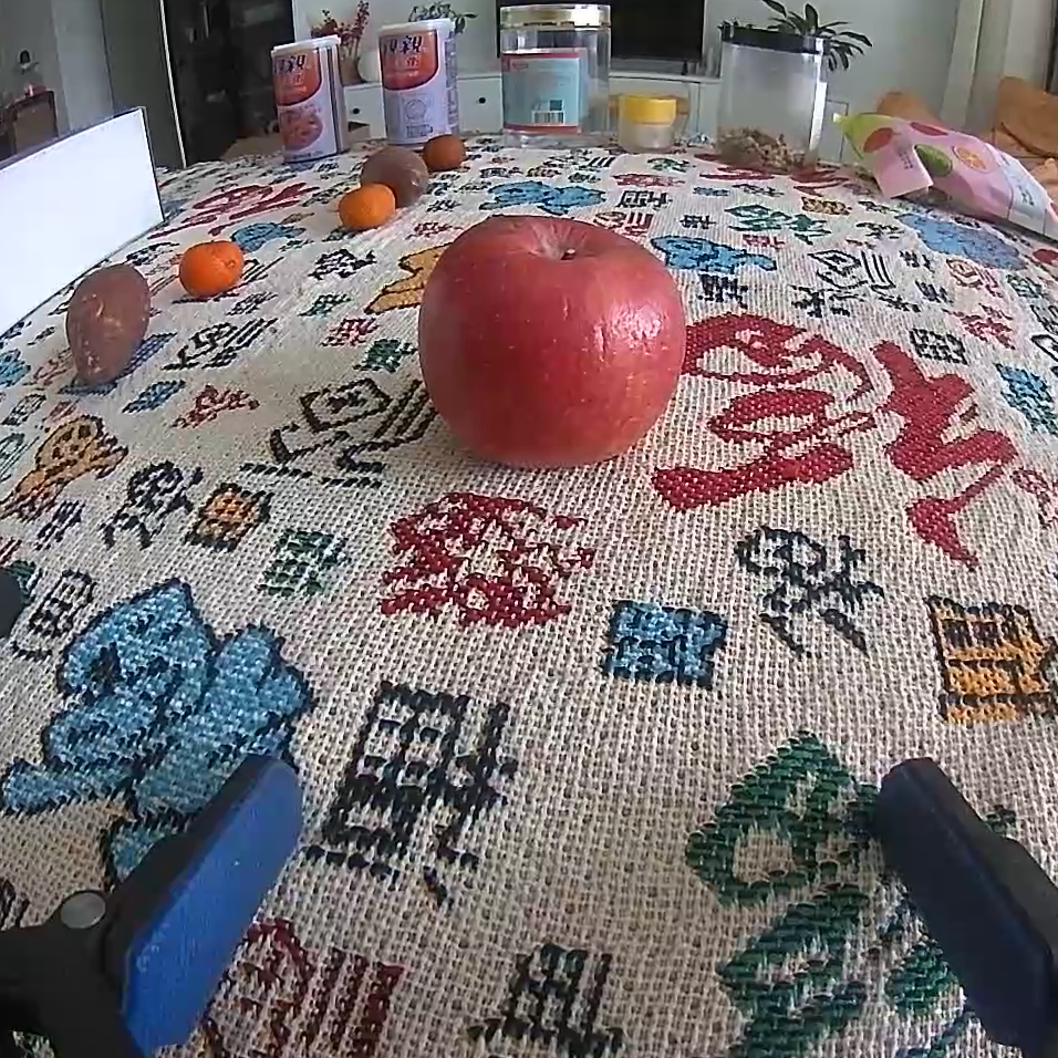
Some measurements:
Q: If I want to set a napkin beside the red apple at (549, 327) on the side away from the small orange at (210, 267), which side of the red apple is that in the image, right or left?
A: Right
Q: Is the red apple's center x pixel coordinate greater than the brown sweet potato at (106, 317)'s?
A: Yes
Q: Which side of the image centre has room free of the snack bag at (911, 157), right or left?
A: Left
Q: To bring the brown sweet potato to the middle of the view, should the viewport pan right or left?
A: Left
